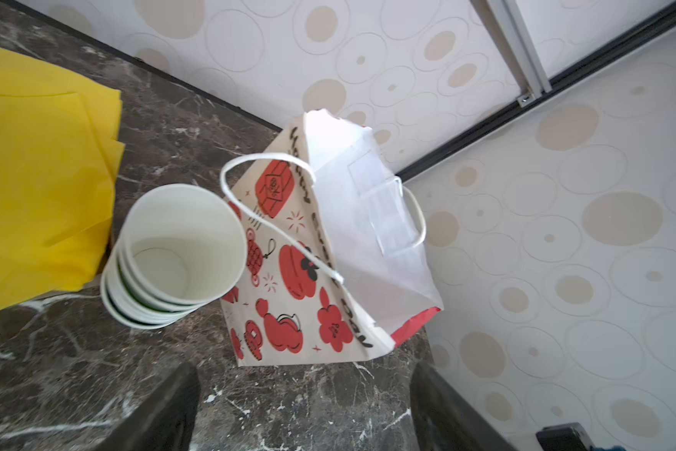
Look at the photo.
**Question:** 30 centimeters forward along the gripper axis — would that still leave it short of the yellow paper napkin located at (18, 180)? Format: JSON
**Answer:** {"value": false}

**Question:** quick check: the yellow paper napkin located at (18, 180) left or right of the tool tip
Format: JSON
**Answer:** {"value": "left"}

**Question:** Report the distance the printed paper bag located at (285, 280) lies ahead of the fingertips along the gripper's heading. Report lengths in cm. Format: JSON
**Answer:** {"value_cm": 16.2}

